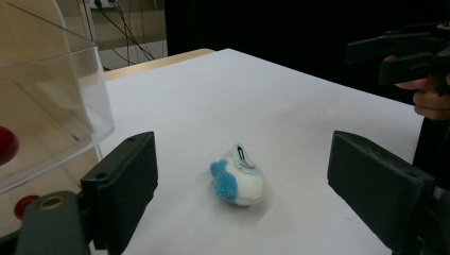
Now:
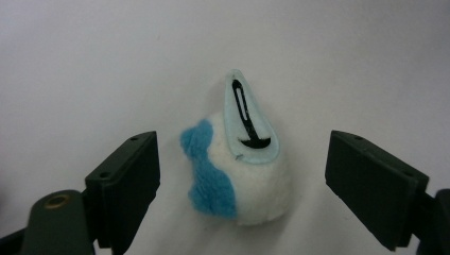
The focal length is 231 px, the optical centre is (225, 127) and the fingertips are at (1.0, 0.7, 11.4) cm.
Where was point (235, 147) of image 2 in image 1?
[238, 166]
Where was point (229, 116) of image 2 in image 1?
[236, 155]
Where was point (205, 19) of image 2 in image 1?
[224, 123]
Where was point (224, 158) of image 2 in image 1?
[232, 169]
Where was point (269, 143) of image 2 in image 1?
[254, 168]
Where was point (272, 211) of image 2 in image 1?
[254, 195]
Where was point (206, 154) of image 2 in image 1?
[224, 168]
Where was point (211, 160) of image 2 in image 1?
[226, 170]
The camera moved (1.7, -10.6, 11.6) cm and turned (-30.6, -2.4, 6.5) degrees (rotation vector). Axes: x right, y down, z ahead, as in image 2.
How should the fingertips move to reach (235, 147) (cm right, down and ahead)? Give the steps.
Match in image 1: (238, 166)
Lens distortion: small
Corrected for the turn = (238, 166) rotated by (30.6, 2.4, -6.5) degrees = (246, 36)
Disparity in y = 36 - 147 = -111 px
Pixels from centre = 36 - 127 = -91 px
Depth = (focal length * move down - pixels from centre * move ahead) / disparity = (231 * (-10.6) - (-91) * 11.6) / (-111) = (-2448.6 - (-1055.6)) / (-111) = -1393 / (-111) = 12.5 cm
Right of the camera = (x - centre x) * depth / focal length = (235 - 225) * 12.5 / 231 = 0.5 cm
Down from the camera = (y - centre y) * depth / focal length = (147 - 127) * 12.5 / 231 = 1.1 cm
Offset = (right, down, depth) - fingertips = (0.5, 1.1, 12.5) - (1.0, 0.7, 11.4) = (-0.5, 0.4, 1.1) cm
Would the fingertips close on that exact spot? maybe
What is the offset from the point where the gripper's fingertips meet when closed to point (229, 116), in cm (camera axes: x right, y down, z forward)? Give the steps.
Match in image 1: (236, 155)
Lens distortion: small
Corrected for the turn = (236, 155) rotated by (30.6, 2.4, -6.5) degrees = (243, 24)
Disparity in y = 24 - 116 = -92 px
Pixels from centre = 24 - 127 = -103 px
Depth = (focal length * move down - pixels from centre * move ahead) / disparity = (231 * (-10.6) - (-103) * 11.6) / (-92) = (-2448.6 - (-1194.8)) / (-92) = -1253.8 / (-92) = 13.6 cm
Right of the camera = (x - centre x) * depth / focal length = (229 - 225) * 13.6 / 231 = 0.2 cm
Down from the camera = (y - centre y) * depth / focal length = (116 - 127) * 13.6 / 231 = -0.6 cm
Offset = (right, down, depth) - fingertips = (0.2, -0.6, 13.6) - (1.0, 0.7, 11.4) = (-0.8, -1.3, 2.2) cm
Would the fingertips close on that exact spot? no
